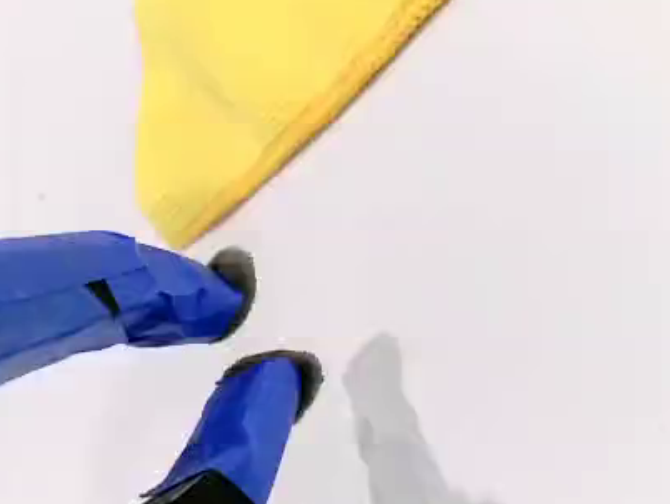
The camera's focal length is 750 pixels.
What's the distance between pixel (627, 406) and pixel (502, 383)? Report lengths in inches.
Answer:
0.9 inches
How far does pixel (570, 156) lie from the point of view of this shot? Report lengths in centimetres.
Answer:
11.8 centimetres
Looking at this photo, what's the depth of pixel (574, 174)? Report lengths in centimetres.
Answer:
11.8 centimetres
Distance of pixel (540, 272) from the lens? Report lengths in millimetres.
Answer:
121 millimetres
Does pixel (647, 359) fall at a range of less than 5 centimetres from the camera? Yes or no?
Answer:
no
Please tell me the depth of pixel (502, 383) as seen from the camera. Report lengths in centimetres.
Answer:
12.5 centimetres
